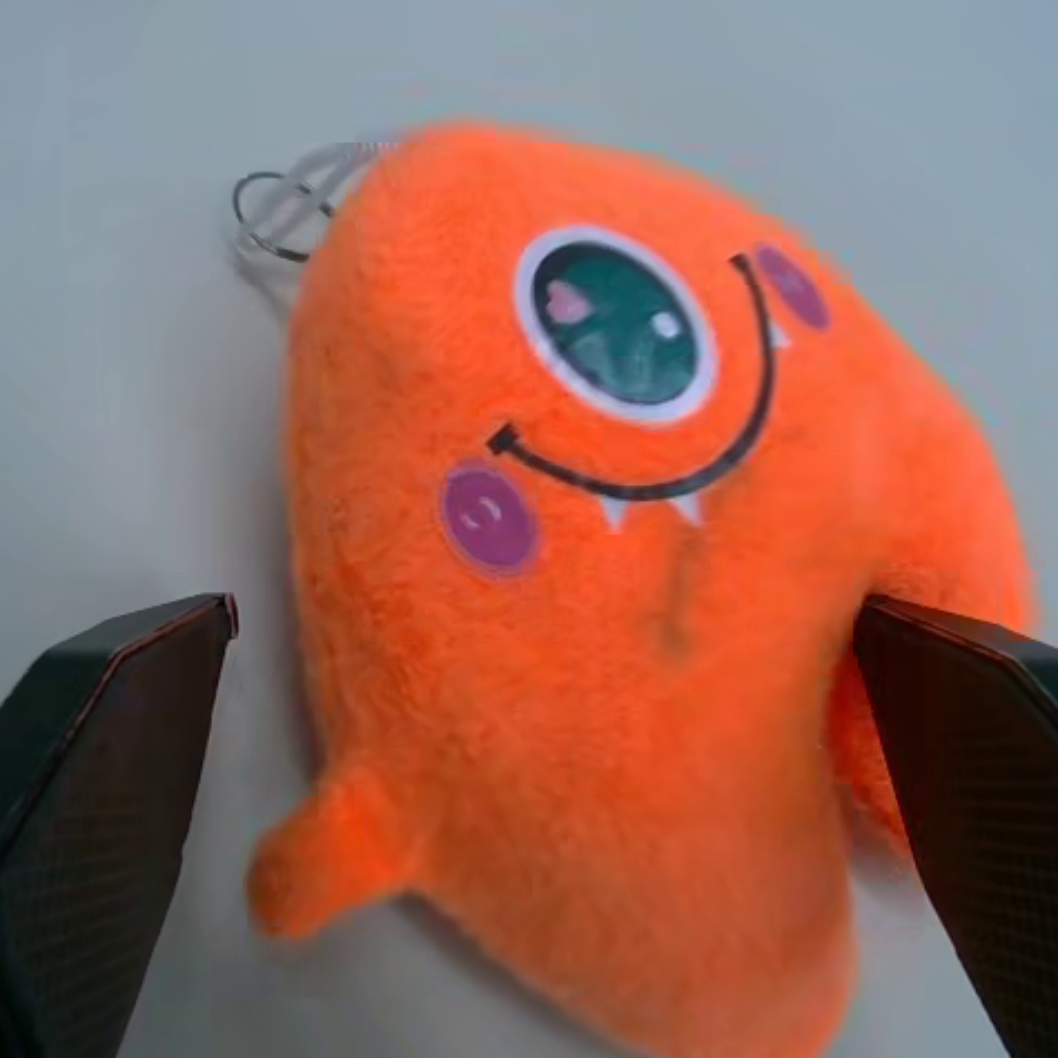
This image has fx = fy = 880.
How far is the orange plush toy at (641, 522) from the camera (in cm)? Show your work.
Actual size: about 9.1 cm
Endpoints: (500, 958), (745, 206)
Size in pixels = sqrt((745 - 500)^2 + (958 - 206)^2) = 791 px
Distance = focal length * actual size / size in pixels = 880 * 9.1 / 791 = 10.1 cm
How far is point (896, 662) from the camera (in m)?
0.086
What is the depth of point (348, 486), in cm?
9.2
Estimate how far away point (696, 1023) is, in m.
0.089
